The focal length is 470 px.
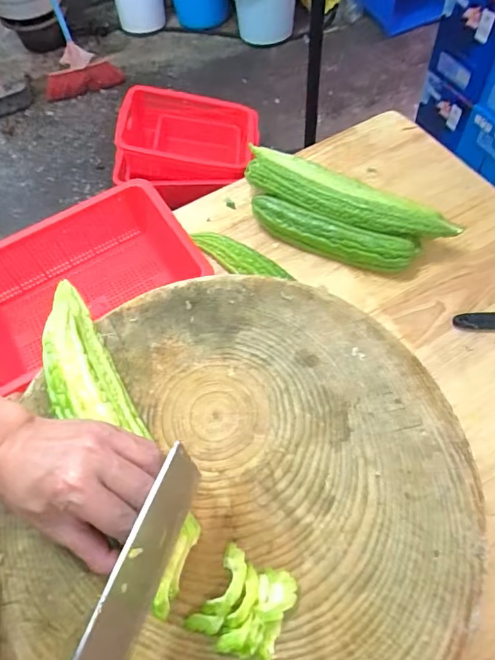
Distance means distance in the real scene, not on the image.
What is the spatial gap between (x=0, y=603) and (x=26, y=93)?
2366 mm

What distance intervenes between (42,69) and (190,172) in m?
1.276

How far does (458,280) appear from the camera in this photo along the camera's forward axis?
63.5 centimetres

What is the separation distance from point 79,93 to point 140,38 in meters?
0.444

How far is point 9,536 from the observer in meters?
0.380

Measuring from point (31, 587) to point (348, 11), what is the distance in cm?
255.8

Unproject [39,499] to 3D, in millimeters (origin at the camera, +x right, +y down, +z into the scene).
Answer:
(-138, 113, 311)

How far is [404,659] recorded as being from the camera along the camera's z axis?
32.1 centimetres

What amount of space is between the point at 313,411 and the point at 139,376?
16.8cm

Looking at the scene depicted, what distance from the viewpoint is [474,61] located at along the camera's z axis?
1307mm

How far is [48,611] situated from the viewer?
0.354m

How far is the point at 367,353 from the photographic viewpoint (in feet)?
1.415

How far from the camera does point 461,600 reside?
1.096ft

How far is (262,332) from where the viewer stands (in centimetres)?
45.7

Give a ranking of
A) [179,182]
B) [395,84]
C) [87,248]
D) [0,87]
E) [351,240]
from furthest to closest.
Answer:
1. [0,87]
2. [395,84]
3. [179,182]
4. [87,248]
5. [351,240]

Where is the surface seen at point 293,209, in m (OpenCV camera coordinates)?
(0.067, -0.173, 0.673)

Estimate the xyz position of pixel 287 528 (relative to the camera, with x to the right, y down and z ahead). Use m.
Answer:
(0.032, 0.159, 0.376)

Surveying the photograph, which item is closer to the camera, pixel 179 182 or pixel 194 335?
pixel 194 335

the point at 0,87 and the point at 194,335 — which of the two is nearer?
the point at 194,335

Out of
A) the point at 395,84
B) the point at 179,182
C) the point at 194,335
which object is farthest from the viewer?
the point at 395,84

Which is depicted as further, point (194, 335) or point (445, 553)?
point (194, 335)

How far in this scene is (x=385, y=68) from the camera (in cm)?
200.2

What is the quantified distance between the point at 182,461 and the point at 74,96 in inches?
92.78
